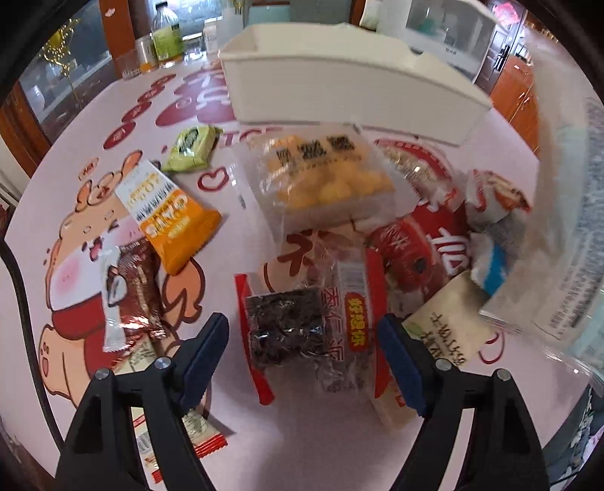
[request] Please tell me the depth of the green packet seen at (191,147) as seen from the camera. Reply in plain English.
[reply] Along the camera's viewing axis, the green packet seen at (191,147) is 17.6 centimetres out.
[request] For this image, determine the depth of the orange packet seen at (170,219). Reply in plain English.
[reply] The depth of the orange packet seen at (170,219) is 13.9 centimetres.
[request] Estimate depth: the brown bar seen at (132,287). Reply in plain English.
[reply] Looking through the camera, the brown bar seen at (132,287) is about 12.2 centimetres away.
